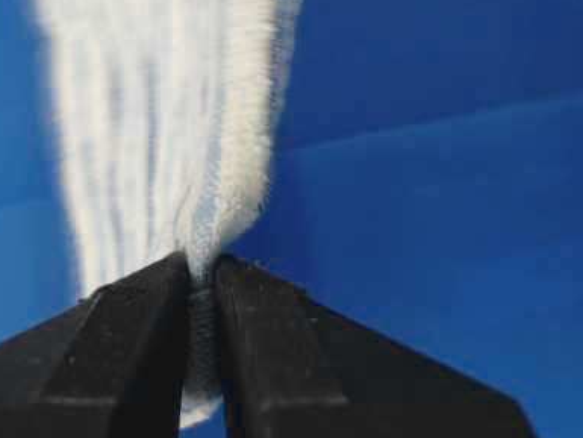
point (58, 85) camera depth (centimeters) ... 31.1
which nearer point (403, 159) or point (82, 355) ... point (82, 355)
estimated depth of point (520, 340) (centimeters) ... 28.2
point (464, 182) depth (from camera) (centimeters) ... 29.6
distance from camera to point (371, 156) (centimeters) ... 30.2
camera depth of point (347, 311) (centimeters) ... 28.9
